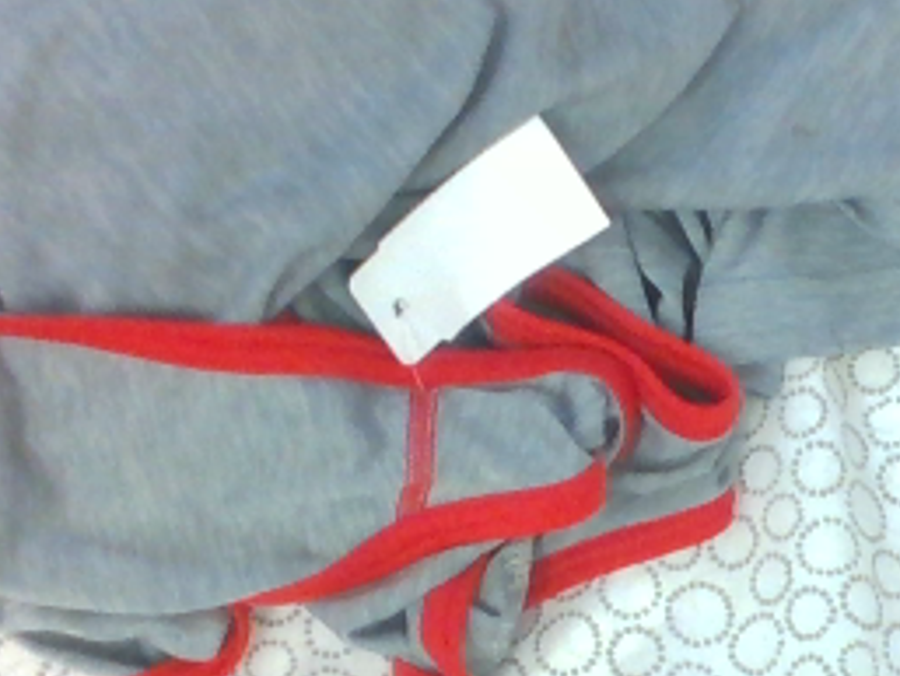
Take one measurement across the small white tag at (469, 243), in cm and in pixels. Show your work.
Physical size ≈ 4.8 cm
Edge pixels: (366, 318), (573, 168)
Apparent size = √((573 − 366)² + (318 − 168)²) = 256 px
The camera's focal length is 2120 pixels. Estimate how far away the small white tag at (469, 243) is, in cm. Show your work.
Distance from the camera = focal length × physical size ÷ apparent size = 2120 × 4.8 ÷ 256 = 39.8 cm
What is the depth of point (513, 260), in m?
0.39
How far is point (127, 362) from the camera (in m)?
0.39
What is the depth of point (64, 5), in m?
0.39
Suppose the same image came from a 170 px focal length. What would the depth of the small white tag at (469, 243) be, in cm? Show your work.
Distance from the camera = focal length × physical size ÷ apparent size = 170 × 4.8 ÷ 256 = 3.2 cm
